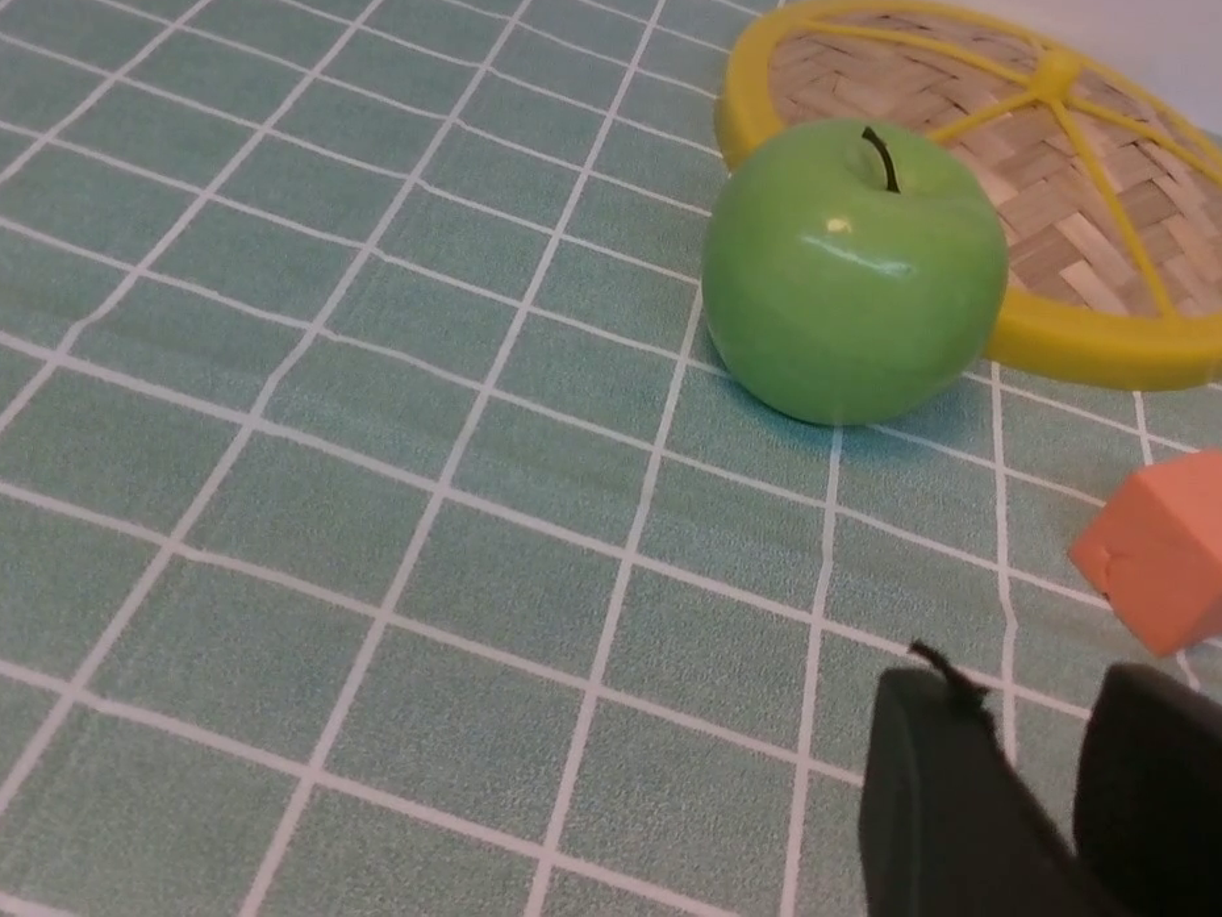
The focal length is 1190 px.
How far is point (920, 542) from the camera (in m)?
0.316
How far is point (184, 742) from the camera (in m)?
0.227
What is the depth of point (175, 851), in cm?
21.2
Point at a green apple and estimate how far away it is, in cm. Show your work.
Pixel: (856, 237)
Edge pixels: (702, 260), (1005, 287)
Size in the image = sqrt((1005 - 702)^2 + (287 - 260)^2) = 304 px
Actual size ≈ 7.8 cm
Depth = focal length * actual size / size in the image = 1190 * 7.8 / 304 = 30.5 cm
